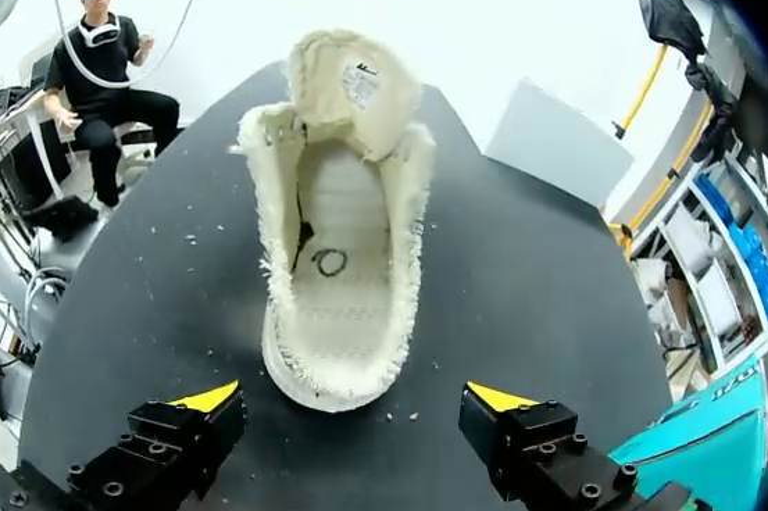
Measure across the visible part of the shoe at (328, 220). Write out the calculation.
Real size: about 8.0 cm
Endpoints: (259, 232), (427, 205)
Size in the image = sqrt((427 - 259)^2 + (232 - 205)^2) = 170 px
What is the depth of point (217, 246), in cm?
19.3
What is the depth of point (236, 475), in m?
0.118
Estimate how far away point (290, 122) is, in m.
0.157
